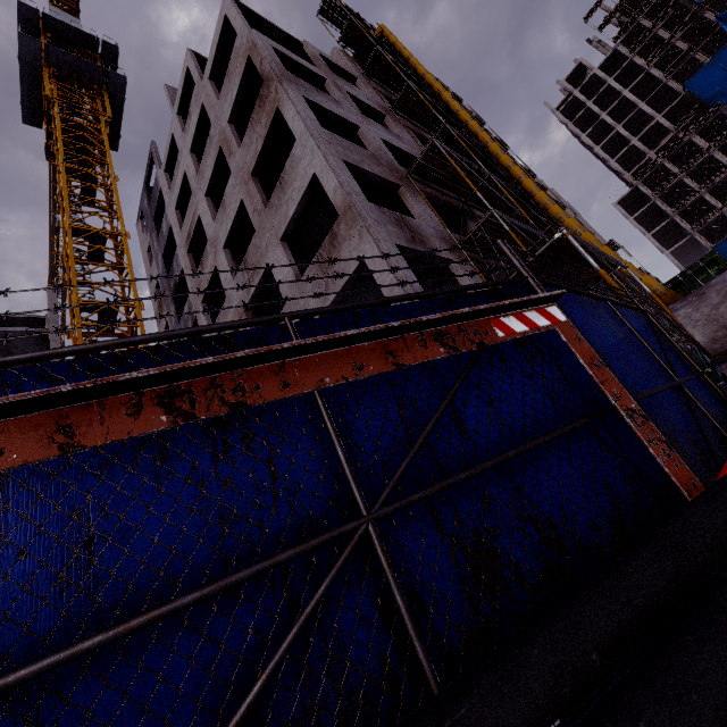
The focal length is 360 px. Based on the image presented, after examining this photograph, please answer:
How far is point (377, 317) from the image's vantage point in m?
2.30

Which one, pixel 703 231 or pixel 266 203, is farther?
pixel 703 231

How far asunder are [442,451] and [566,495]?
749 mm

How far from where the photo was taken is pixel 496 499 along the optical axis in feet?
6.09

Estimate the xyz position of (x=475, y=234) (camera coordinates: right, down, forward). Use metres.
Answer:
(3.85, -4.43, 12.50)

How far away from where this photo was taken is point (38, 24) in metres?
24.9

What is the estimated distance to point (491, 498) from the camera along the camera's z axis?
72.8 inches

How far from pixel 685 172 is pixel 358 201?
7425cm

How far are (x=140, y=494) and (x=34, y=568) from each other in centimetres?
36

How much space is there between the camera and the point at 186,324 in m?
22.3

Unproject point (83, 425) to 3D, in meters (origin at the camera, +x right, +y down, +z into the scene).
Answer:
(-0.92, 0.20, 1.19)

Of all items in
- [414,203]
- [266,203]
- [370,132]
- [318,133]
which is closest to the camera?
[318,133]

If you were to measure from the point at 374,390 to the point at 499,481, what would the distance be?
0.81 metres

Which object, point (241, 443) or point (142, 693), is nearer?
point (142, 693)

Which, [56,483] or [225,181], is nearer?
[56,483]

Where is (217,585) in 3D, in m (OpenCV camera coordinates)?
(-0.51, 0.78, 1.28)

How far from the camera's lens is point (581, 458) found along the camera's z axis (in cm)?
211

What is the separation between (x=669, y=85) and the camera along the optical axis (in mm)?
58906

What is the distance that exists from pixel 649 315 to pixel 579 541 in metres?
5.07

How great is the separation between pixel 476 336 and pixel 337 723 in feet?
5.48

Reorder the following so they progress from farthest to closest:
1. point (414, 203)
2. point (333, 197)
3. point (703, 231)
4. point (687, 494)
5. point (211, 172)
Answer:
point (703, 231) > point (211, 172) > point (414, 203) > point (333, 197) > point (687, 494)

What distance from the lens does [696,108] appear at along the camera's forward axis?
55906 millimetres

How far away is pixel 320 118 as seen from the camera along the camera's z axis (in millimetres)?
14992
